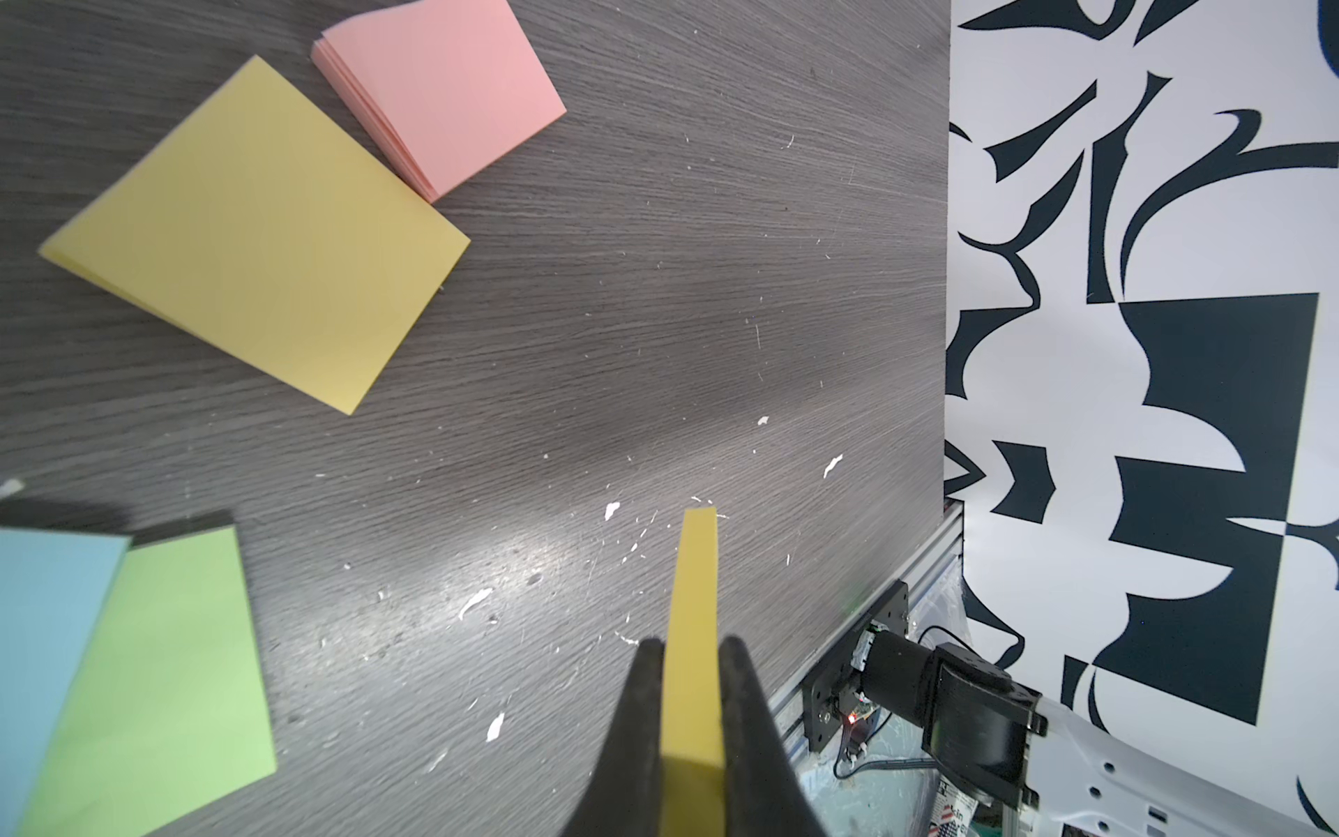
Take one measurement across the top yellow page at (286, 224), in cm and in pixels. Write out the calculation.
Physical size ≈ 7.3 cm
Edge pixels: (192, 333), (357, 143)
Size in pixels = sqrt((357 - 192)^2 + (333 - 143)^2) = 252 px
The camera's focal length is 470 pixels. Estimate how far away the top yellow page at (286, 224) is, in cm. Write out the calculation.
Depth = focal length * physical size / size in pixels = 470 * 7.3 / 252 = 13.6 cm
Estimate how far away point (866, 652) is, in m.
0.443
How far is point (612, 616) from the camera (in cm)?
25.7
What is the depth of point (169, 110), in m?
0.134
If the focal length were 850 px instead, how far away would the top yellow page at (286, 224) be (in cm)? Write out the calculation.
Depth = focal length * physical size / size in pixels = 850 * 7.3 / 252 = 24.6 cm
